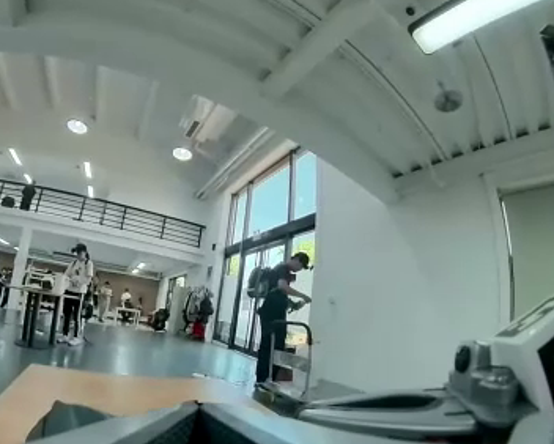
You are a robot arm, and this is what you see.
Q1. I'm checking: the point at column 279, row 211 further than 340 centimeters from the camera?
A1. Yes

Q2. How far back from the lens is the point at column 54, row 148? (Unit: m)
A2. 4.622 meters

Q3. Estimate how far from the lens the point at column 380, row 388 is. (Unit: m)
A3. 2.379 meters

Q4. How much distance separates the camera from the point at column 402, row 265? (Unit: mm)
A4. 2841 millimeters

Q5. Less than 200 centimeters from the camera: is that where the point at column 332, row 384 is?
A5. No

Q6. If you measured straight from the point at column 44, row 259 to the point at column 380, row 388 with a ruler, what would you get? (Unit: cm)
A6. 786.9 centimeters

